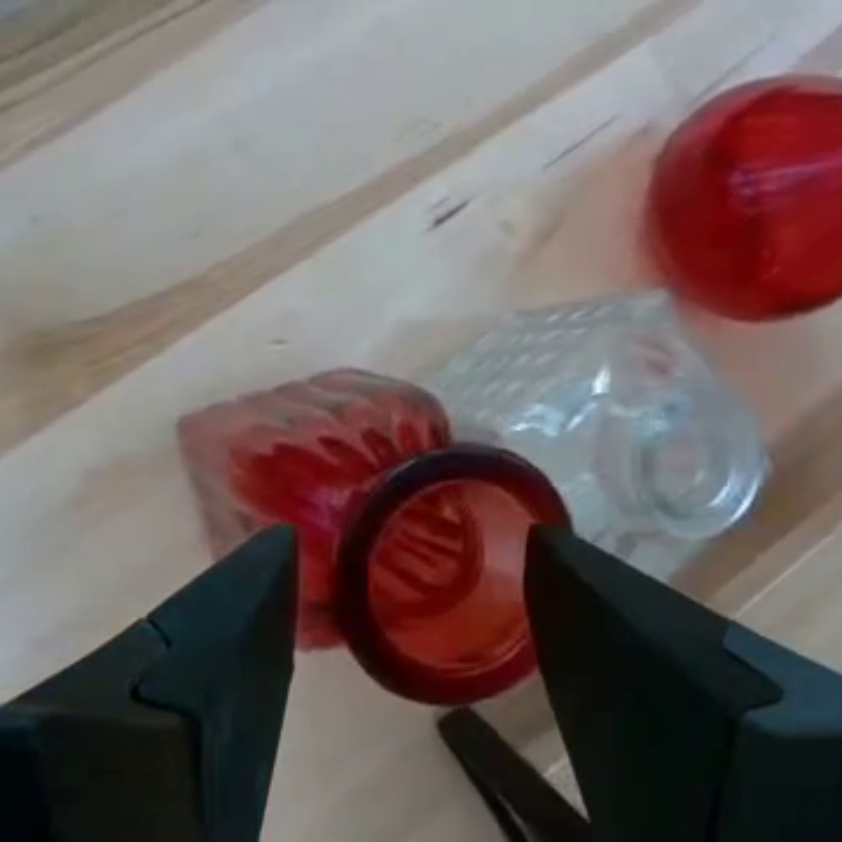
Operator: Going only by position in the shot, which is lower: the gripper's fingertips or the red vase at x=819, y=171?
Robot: The gripper's fingertips.
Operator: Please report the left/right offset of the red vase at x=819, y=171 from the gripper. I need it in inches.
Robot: Right 4.1 inches.
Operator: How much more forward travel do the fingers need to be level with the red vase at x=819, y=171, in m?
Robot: ~0.098 meters.
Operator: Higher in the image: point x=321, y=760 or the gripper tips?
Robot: The gripper tips.
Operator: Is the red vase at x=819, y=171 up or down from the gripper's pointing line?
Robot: Up.
